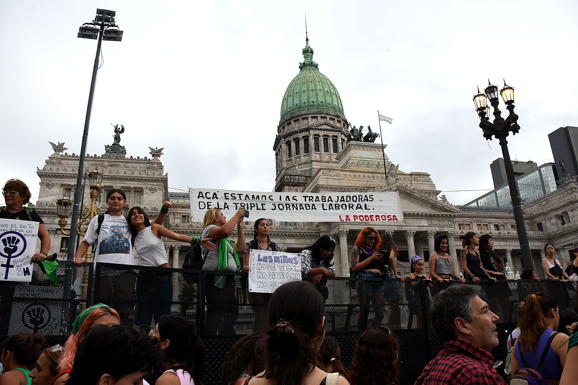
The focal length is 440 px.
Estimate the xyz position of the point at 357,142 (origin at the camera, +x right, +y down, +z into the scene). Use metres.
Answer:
(8.60, -6.26, 55.50)

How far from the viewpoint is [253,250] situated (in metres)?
6.75

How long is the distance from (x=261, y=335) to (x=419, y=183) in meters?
50.6

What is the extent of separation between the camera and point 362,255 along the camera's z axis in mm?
8031

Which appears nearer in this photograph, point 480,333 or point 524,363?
point 480,333

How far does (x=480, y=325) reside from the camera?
341cm

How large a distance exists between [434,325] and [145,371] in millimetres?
2266

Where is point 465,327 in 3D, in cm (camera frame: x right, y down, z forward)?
(137, 104, 343)

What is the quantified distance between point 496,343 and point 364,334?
1.33 m

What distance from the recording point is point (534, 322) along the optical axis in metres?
4.48

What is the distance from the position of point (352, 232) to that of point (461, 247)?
17073 millimetres

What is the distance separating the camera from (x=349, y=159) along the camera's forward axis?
54.7m

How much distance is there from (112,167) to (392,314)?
38853 mm

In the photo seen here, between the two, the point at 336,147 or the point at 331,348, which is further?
the point at 336,147

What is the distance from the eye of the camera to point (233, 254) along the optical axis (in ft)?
23.7

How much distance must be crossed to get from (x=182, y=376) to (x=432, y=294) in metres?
5.34

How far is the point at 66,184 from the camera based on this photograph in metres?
39.7

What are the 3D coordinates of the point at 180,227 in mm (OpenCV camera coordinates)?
(-11310, 3686, 46062)

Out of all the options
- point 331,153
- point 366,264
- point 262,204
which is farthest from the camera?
point 331,153

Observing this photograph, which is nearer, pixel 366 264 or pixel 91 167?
pixel 366 264

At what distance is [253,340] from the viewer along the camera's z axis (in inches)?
164

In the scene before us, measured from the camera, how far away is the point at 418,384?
3500mm

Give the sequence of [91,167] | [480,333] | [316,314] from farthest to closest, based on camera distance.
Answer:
1. [91,167]
2. [480,333]
3. [316,314]
